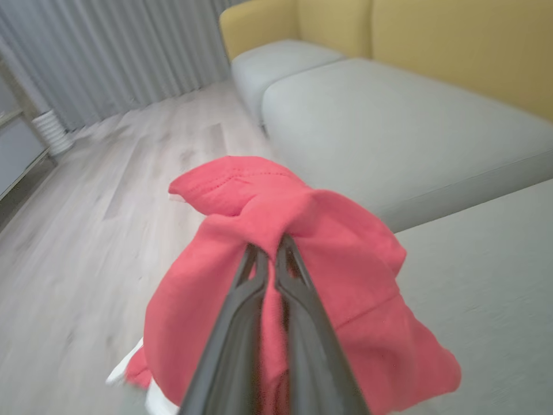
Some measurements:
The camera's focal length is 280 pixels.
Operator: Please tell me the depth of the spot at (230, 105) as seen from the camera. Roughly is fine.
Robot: About 97 inches
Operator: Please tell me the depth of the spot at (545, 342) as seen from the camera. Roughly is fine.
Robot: About 11 inches
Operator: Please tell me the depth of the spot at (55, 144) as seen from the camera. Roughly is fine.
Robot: About 100 inches
